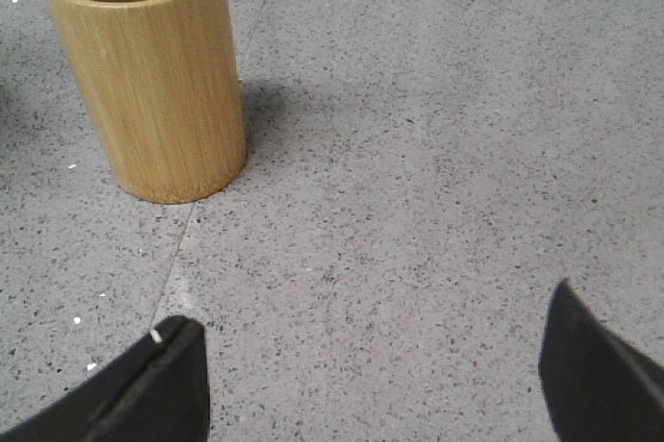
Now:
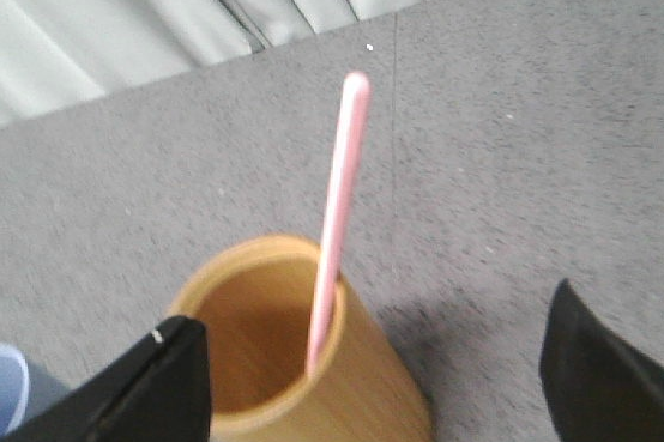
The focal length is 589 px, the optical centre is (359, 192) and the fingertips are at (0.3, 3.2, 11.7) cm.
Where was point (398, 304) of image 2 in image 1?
[243, 79]
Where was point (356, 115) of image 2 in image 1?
out of view
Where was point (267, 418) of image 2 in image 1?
[130, 6]
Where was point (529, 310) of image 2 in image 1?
[349, 104]
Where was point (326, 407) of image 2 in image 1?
[180, 36]
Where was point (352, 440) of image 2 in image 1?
[190, 91]
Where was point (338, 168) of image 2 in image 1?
out of view
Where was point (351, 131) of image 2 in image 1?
out of view
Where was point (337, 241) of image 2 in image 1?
out of view
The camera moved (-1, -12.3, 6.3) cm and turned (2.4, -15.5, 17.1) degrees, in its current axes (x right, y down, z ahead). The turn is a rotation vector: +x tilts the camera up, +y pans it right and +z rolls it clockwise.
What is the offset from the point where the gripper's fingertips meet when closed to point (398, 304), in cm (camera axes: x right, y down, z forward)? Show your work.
Same point in image 1: (243, 79)
Lens distortion: small
Without the rotation = (243, 79) rotated by (-2.4, 15.5, -17.1) degrees = (378, 121)
Disparity in y = 121 - 304 = -183 px
Pixels from centre = 121 - 192 = -71 px
Depth = (focal length * move down - pixels from centre * move ahead) / disparity = (589 * (-12.3) - (-71) * 6.3) / (-183) = (-7244.7 - (-447.3)) / (-183) = -6797.4 / (-183) = 37.1 cm
Right of the camera = (x - centre x) * depth / focal length = (398 - 359) * 37.1 / 589 = 2.5 cm
Down from the camera = (y - centre y) * depth / focal length = (304 - 192) * 37.1 / 589 = 7.1 cm
Offset = (right, down, depth) - fingertips = (2.5, 7.1, 37.1) - (0.3, 3.2, 11.7) = (2.2, 3.9, 25.4) cm
Would closing now pinch that exact spot? no
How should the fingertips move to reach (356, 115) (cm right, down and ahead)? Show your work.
Same point in image 1: out of view, so can't triangulate
Depth ~ 17.5 cm
Right of the camera = (x - centre x) * depth / focal length = (356 - 359) * 17.5 / 589 = -0.1 cm
Down from the camera = (y - centre y) * depth / focal length = (115 - 192) * 17.5 / 589 = -2.3 cm
Offset = (right, down, depth) - fingertips = (-0.1, -2.3, 17.5) - (0.3, 3.2, 11.7) = (-0.4, -5.5, 5.8) cm
Would closing now pinch that exact spot? no
